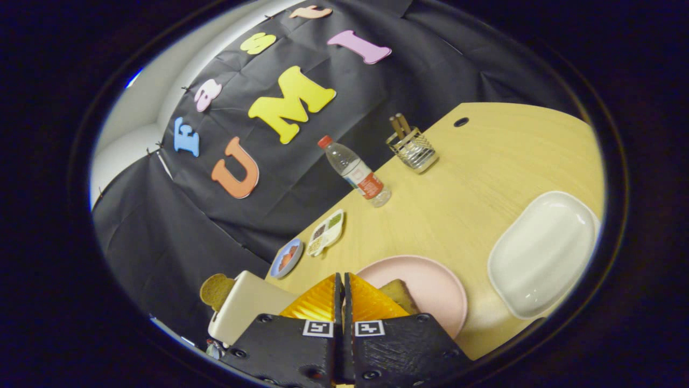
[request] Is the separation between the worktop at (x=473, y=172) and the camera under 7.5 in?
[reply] No.
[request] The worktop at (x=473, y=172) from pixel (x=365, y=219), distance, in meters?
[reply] 0.302 m.
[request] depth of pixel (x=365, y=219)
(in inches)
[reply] 18.2 in.
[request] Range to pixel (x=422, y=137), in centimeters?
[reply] 36.0 cm.
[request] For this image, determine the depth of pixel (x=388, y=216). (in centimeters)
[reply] 39.3 cm.
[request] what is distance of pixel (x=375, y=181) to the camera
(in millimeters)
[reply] 411 mm.
